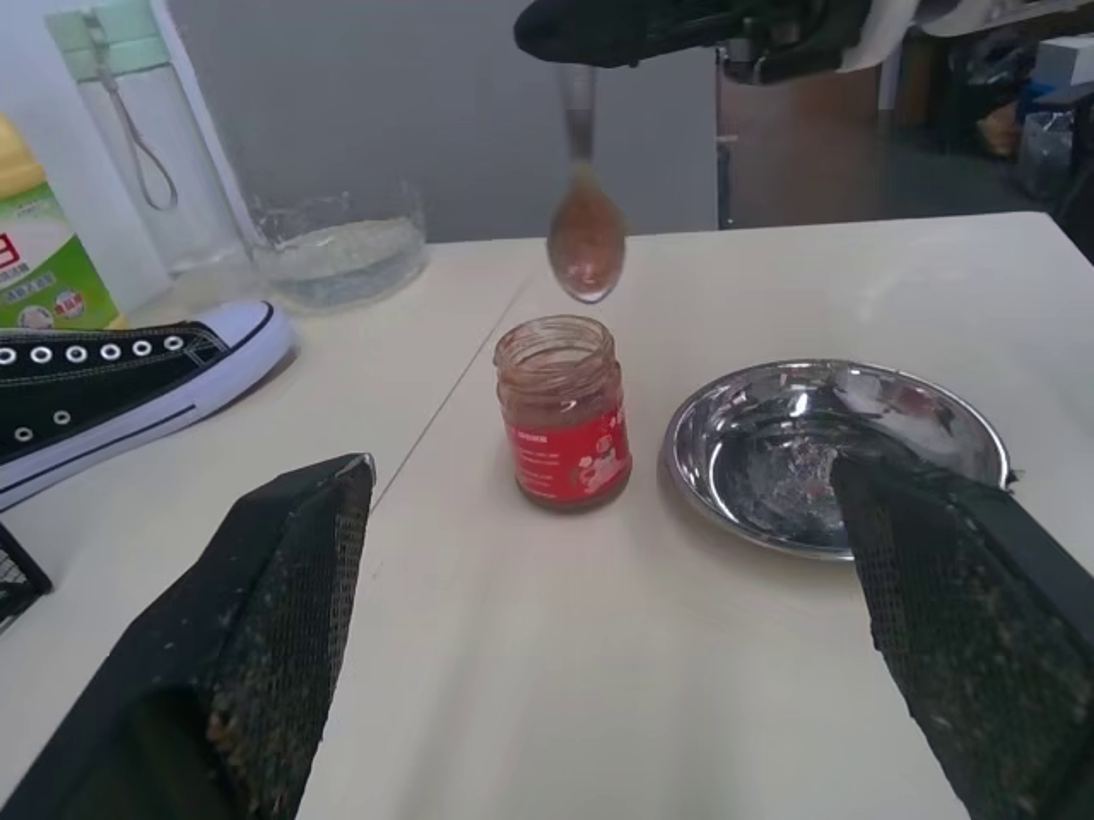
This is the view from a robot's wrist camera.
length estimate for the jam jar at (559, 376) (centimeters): 8.8
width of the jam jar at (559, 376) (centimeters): 5.2
